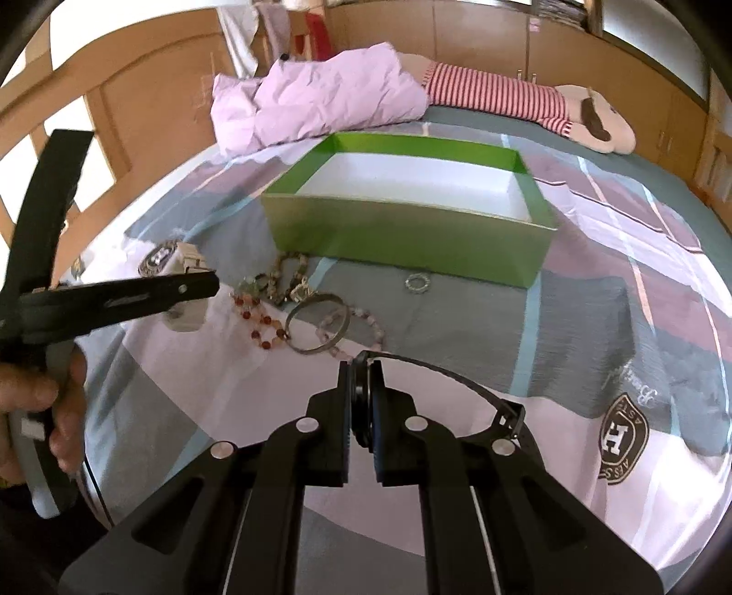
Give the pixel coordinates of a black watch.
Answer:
[458,380]

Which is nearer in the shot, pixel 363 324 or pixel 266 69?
pixel 363 324

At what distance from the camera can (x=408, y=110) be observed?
22.68 inches

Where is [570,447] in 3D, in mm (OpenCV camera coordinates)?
(152, 109, 141)

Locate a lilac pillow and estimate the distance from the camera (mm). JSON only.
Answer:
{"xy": [320, 101], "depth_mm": 521}

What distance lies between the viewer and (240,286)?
0.897ft

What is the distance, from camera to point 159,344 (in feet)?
0.770

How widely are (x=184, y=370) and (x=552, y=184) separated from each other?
588 mm

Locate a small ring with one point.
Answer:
(417, 283)

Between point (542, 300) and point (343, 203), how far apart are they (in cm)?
20.7

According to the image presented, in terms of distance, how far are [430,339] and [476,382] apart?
5.1 centimetres

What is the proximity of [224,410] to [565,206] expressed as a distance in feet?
1.638

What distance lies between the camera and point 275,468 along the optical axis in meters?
0.059

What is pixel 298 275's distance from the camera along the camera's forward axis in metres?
0.276

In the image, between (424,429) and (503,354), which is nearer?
(424,429)

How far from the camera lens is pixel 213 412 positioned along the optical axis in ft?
0.622

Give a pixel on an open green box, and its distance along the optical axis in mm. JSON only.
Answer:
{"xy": [412, 238], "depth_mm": 239}

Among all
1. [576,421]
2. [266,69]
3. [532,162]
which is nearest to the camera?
[576,421]

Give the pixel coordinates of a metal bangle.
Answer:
[316,330]

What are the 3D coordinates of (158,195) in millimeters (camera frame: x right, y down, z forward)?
(-462, -235, 490)

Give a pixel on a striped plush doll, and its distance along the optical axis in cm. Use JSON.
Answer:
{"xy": [503, 96], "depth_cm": 67.2}

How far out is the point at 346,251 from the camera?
276mm

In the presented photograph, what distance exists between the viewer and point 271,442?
0.069m
